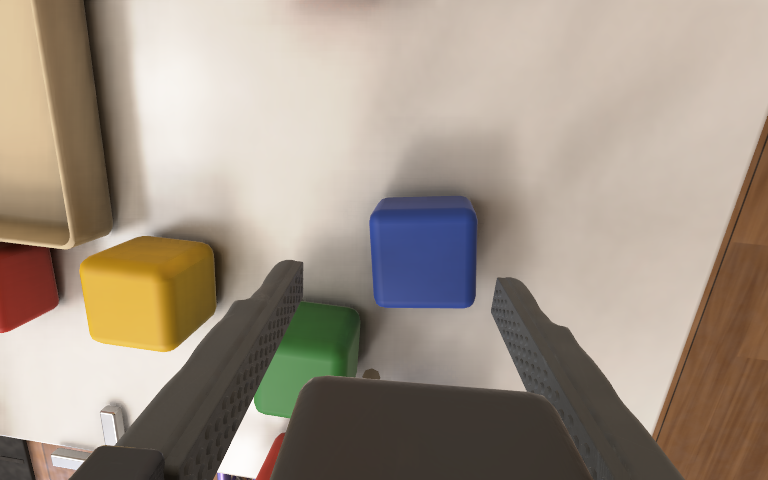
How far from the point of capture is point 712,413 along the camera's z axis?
46.87 inches

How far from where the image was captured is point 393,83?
0.20 m

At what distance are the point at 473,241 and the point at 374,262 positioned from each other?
47 millimetres

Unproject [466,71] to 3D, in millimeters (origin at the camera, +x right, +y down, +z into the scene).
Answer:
(40, -83, 192)

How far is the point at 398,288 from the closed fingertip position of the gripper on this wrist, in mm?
20

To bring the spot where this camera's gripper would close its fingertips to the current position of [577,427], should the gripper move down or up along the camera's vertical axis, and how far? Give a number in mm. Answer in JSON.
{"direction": "down", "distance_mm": 23}

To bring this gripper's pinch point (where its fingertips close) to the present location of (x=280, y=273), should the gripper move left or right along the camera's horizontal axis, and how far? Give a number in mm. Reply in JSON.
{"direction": "left", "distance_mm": 46}

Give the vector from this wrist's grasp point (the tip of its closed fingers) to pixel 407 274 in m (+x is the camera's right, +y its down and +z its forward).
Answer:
(0.005, -0.004, 0.017)

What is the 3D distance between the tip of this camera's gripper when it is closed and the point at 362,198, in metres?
0.07

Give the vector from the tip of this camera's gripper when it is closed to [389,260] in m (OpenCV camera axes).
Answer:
(-0.004, -0.010, 0.016)

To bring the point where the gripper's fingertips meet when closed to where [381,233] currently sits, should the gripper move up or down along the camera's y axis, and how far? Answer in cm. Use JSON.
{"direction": "up", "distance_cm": 2.3}

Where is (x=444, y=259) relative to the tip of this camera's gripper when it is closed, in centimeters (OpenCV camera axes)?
(2.2, -1.1, 1.2)

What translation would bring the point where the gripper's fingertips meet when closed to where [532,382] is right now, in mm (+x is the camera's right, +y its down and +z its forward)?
(38, 22, -51)

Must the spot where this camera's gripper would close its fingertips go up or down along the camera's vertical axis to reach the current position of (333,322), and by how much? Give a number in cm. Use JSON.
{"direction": "down", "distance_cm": 2.5}

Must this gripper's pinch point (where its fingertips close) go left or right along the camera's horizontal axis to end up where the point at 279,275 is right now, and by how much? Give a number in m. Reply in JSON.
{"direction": "left", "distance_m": 0.046}

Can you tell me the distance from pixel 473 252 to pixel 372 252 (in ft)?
0.15

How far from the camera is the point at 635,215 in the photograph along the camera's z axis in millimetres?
203

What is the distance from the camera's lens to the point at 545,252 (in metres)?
0.21

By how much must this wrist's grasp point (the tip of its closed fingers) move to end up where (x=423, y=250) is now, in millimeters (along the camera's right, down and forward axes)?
(12, -15, 12)

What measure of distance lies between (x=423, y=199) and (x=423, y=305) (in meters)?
0.05
